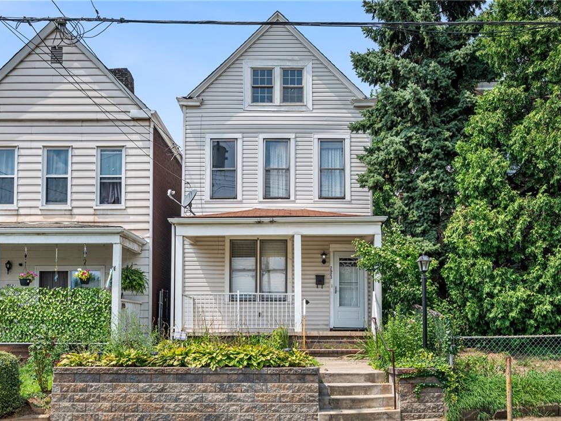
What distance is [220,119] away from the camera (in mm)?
17788

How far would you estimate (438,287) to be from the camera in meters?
15.5

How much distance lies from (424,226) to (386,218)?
99 cm

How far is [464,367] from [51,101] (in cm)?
1207

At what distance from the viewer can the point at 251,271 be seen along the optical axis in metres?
17.5

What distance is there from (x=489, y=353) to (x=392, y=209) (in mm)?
4434

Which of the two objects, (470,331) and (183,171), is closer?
(470,331)

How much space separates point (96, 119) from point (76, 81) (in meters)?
1.09

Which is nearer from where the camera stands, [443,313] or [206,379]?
[206,379]

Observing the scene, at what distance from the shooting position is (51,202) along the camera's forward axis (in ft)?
56.6

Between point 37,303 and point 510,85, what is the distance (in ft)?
37.6

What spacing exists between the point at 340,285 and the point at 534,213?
17.4ft

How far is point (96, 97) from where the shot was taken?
17333 mm

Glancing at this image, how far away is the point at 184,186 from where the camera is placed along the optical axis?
17.4 metres

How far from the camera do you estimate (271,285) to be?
17.5 m

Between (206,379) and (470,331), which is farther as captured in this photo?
(470,331)

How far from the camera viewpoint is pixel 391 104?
15921 millimetres

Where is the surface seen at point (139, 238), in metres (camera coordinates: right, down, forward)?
(-3.45, 0.68, 16.45)

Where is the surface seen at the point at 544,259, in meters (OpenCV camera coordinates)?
(5.41, 1.01, 13.81)

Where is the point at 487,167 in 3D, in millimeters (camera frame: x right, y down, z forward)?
(4420, -916, 14369)

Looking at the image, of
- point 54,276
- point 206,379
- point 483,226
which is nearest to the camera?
point 206,379

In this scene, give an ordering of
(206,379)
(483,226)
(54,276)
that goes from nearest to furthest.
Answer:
(206,379), (483,226), (54,276)

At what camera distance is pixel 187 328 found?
629 inches
